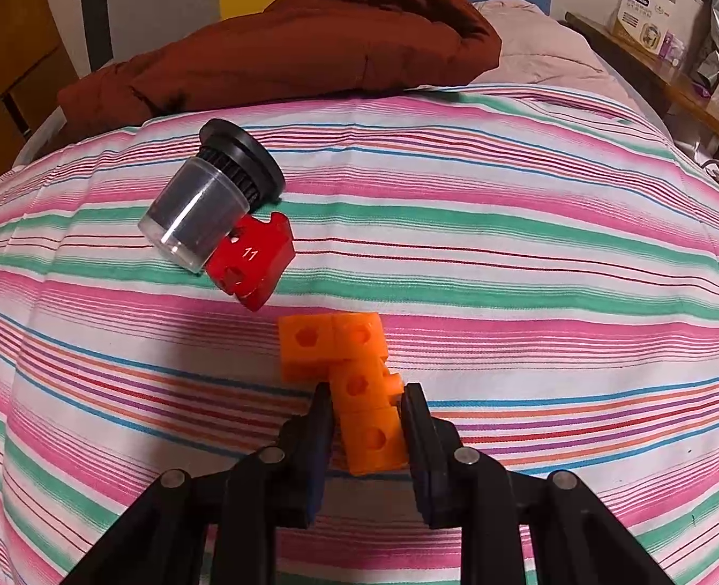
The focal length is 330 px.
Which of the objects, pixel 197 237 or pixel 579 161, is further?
pixel 579 161

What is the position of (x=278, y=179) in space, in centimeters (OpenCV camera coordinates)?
(-4.0, -5.5, 15.1)

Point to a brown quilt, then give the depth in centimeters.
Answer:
(290, 43), 19.7 centimeters

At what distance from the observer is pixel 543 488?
0.06 metres

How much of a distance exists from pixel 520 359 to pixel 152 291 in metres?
0.19

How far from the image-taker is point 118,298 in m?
0.15

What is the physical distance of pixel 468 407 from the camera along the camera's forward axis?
0.408 ft

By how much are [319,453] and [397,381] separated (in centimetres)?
4.2

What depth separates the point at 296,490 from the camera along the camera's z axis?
0.222 ft

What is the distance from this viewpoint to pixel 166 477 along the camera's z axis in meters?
0.06

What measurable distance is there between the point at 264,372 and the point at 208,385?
27mm

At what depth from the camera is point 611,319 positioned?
139 millimetres

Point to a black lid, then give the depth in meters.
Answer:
[245,154], 0.138 meters

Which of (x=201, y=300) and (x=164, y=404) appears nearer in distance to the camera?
(x=164, y=404)

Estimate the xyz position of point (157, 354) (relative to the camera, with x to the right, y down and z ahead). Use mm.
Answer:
(-98, 29, 136)

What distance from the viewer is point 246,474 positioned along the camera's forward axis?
68 mm

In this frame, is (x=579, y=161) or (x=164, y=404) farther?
(x=579, y=161)

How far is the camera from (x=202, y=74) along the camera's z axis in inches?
8.39

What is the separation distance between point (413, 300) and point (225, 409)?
96 millimetres
